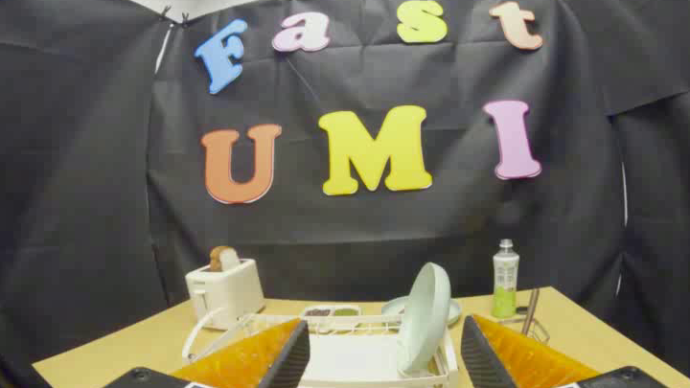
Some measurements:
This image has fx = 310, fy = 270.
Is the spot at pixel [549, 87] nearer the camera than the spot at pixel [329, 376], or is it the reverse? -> the spot at pixel [329, 376]
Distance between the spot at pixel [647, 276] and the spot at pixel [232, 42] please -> 1.835 m
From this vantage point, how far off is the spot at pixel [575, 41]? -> 0.802 m
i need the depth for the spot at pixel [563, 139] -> 0.843 m
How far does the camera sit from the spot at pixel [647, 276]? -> 0.585 m
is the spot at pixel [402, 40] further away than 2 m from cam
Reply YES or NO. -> NO
